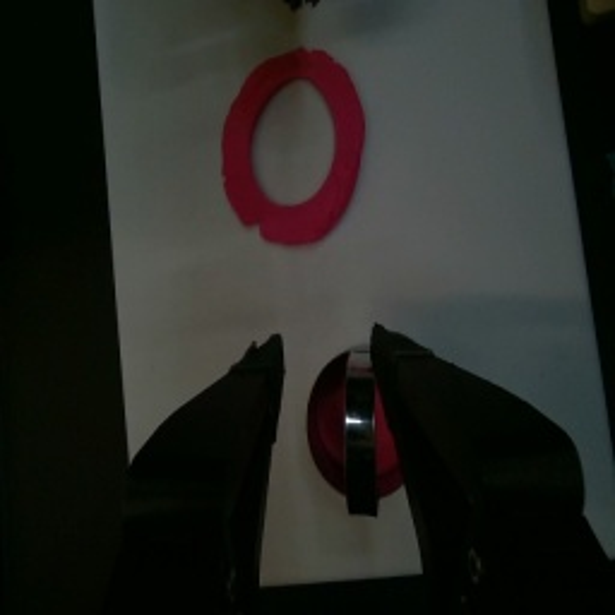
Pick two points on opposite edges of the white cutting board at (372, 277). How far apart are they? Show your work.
Physical size ≈ 25.7 cm
Endpoints: (119, 297), (582, 262)
Apparent size = sqrt((582 - 119)^2 + (297 - 262)^2) = 464 px
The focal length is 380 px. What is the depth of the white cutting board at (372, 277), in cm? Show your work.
Depth = focal length * physical size / apparent size = 380 * 25.7 / 464 = 21.0 cm
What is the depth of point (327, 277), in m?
0.208
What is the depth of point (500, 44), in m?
0.198
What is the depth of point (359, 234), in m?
0.206
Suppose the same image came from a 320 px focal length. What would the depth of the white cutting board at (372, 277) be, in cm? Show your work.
Depth = focal length * physical size / apparent size = 320 * 25.7 / 464 = 17.7 cm
